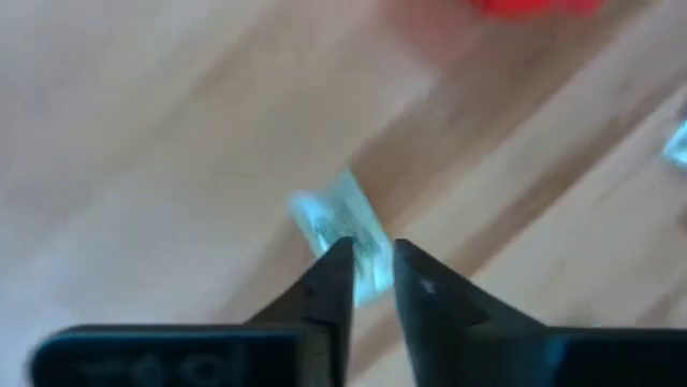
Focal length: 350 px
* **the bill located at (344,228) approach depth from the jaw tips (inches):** 2.1
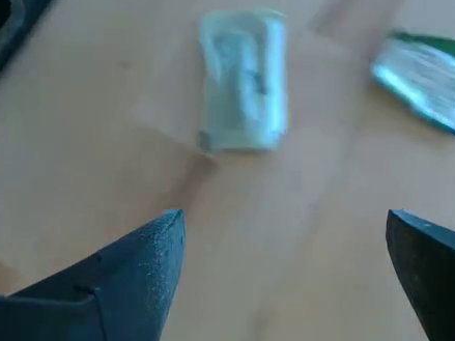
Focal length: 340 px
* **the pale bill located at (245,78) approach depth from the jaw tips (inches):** 1.9
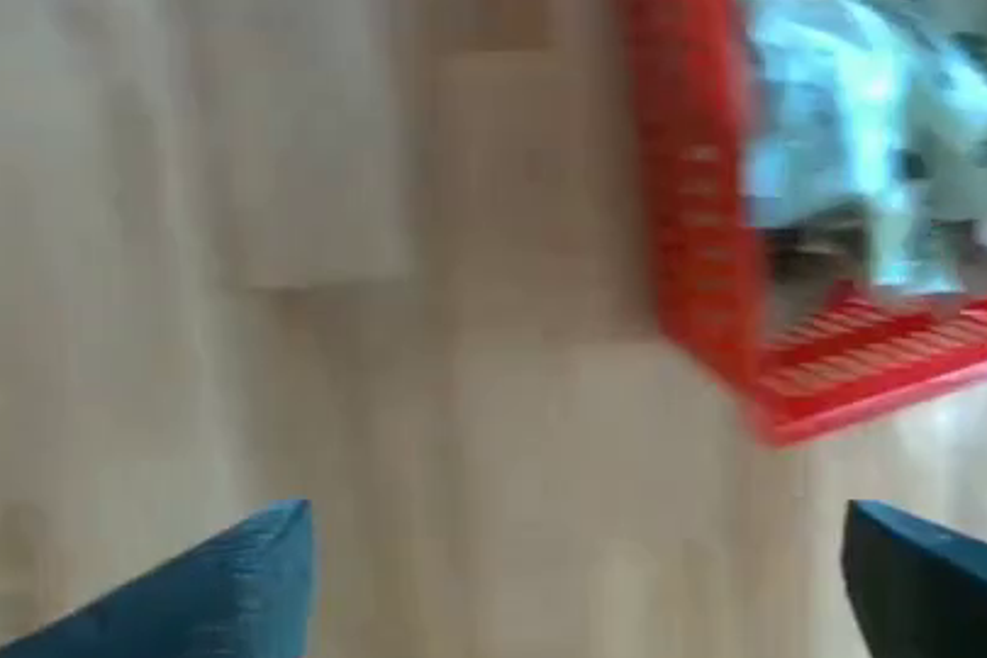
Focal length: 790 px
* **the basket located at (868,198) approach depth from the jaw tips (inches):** 3.6
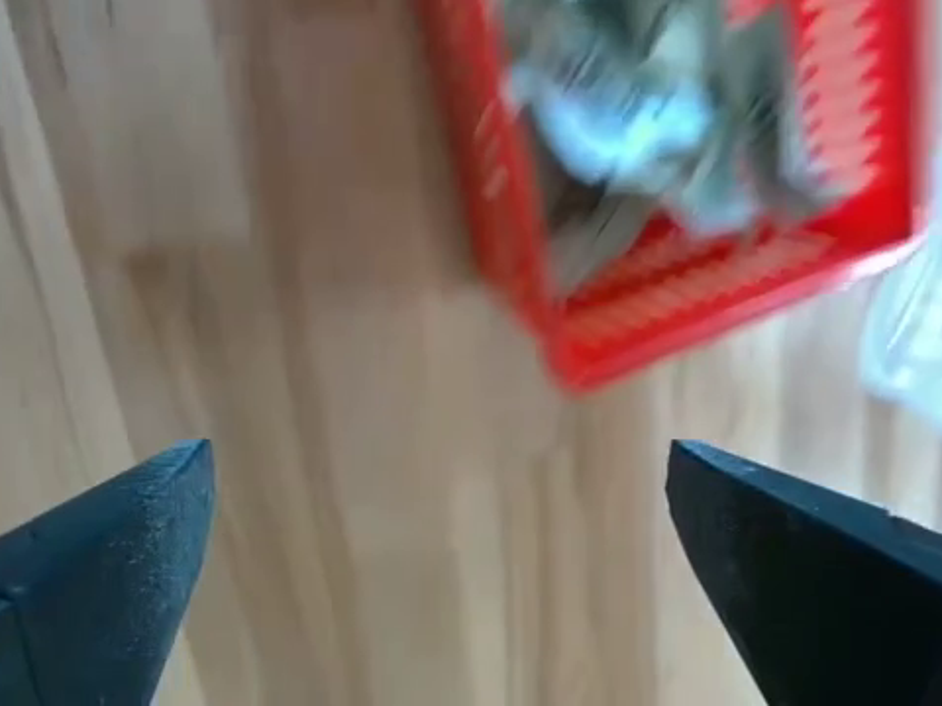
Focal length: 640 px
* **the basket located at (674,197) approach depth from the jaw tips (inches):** 3.1
